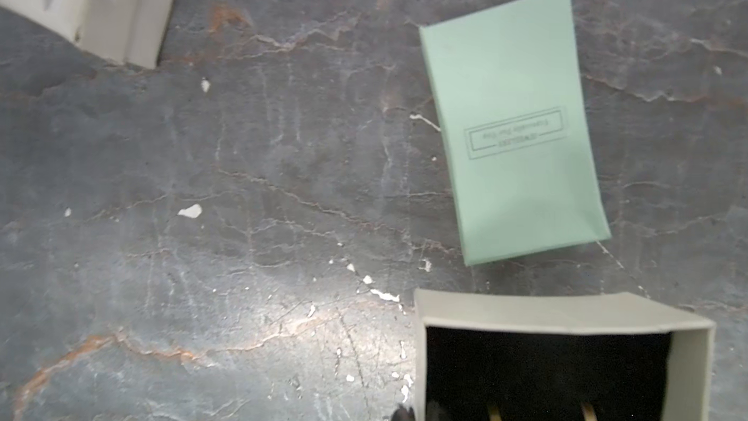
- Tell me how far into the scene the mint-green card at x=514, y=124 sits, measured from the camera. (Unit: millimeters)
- approximately 122 mm
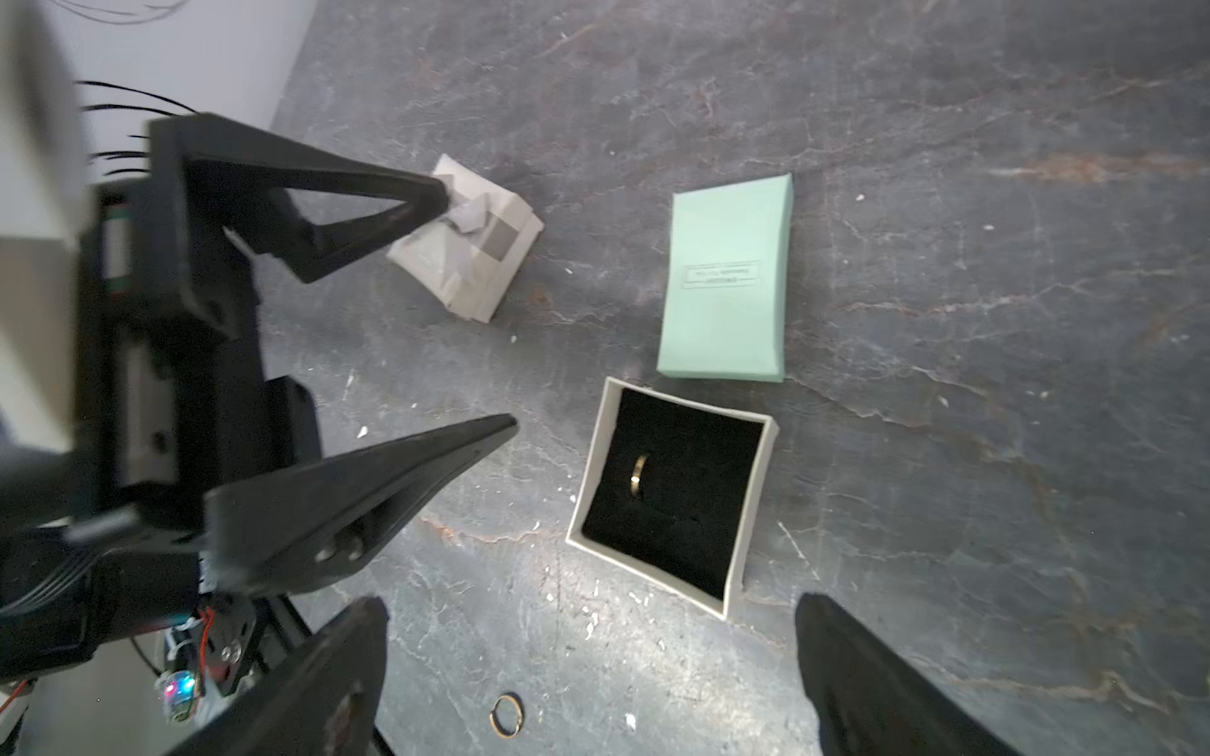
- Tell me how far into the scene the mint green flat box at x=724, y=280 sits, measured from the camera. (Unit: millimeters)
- approximately 181 mm
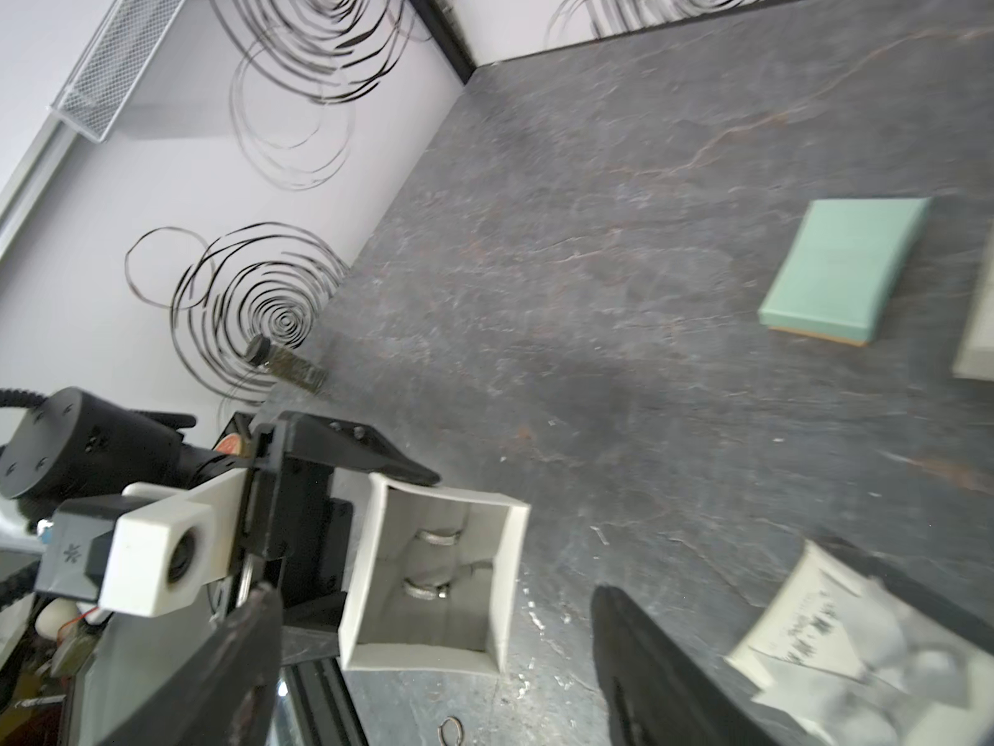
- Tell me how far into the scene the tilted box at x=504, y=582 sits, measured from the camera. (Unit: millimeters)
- approximately 190 mm
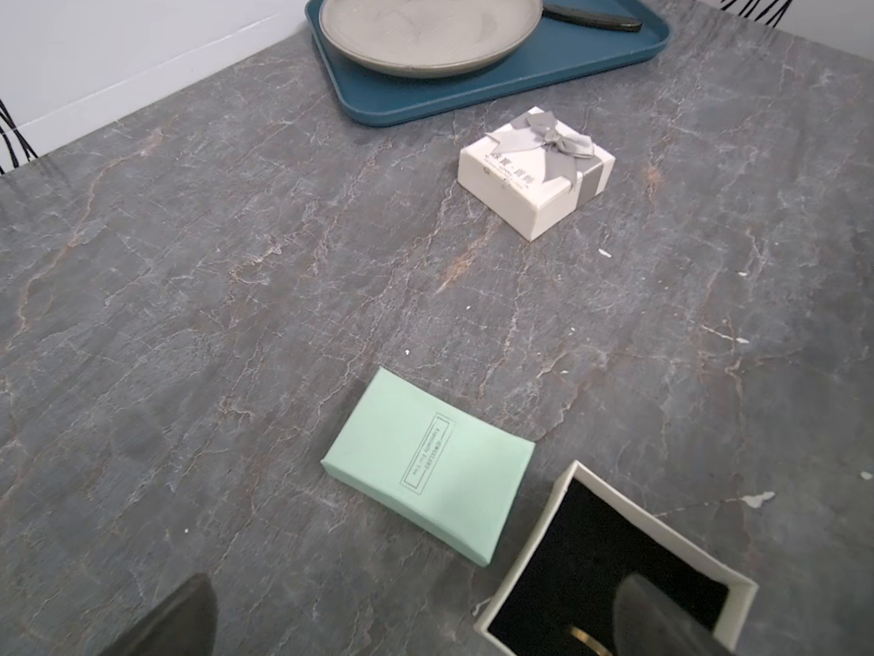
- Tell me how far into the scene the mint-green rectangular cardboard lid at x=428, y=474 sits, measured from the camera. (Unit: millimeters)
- approximately 177 mm
